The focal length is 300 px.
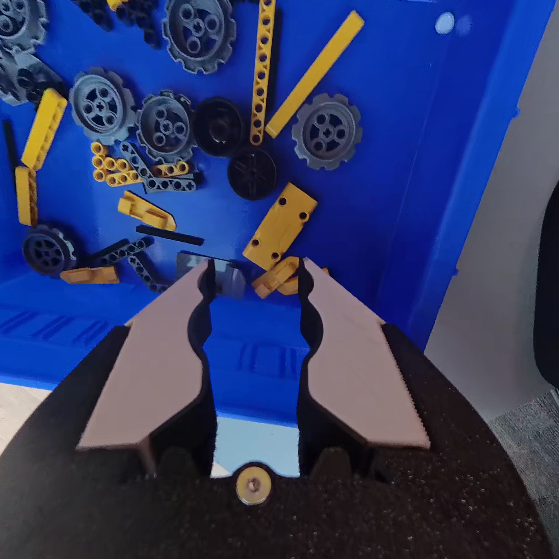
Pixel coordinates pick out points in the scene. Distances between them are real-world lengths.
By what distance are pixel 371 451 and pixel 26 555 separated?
61 millimetres

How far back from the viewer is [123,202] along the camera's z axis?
0.197 metres

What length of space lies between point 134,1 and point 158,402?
0.209 m

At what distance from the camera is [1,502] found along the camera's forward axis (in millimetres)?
48

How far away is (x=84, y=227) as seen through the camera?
21.1 cm

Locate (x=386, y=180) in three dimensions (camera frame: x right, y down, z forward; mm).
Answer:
(65, -61, 196)

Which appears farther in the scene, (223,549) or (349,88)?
(349,88)

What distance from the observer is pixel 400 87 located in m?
0.180

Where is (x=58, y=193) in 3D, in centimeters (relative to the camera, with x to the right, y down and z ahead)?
(-15.4, -5.9, 20.4)

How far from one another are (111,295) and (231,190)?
112 mm

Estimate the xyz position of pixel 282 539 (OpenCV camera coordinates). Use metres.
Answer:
(0.000, 0.039, 0.044)

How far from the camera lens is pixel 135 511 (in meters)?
0.045

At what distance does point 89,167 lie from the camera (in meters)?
0.198

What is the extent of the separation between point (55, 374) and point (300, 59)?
0.694 feet

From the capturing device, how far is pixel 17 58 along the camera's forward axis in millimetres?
175

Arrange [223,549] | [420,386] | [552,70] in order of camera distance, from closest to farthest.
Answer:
[223,549] < [420,386] < [552,70]

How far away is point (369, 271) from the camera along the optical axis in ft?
0.709

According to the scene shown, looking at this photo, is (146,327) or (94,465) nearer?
(94,465)

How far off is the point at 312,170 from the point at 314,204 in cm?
2.1

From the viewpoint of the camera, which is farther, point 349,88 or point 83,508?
point 349,88

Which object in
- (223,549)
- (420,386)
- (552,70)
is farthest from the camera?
(552,70)

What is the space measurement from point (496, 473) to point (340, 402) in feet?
0.100

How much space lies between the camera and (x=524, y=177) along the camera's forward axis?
19.7cm
